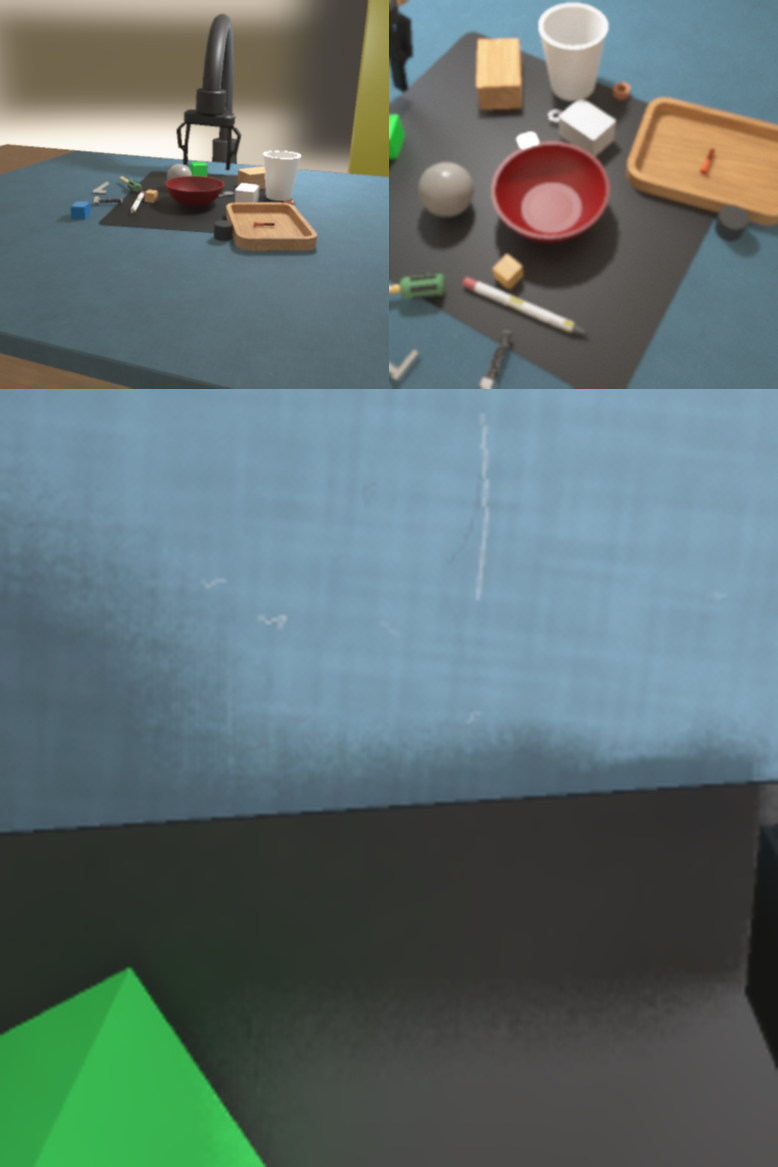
the surface at (604,399) distance from lens (m): 0.130
camera-to-surface at (734,402) distance (m): 0.129
camera depth of the surface at (562,676) (m): 0.139
depth at the surface at (103,469) (m): 0.135
the surface at (92,544) camera distance (m): 0.137
viewer distance to the surface at (613,722) (m): 0.140
the surface at (106,725) depth estimate (m): 0.143
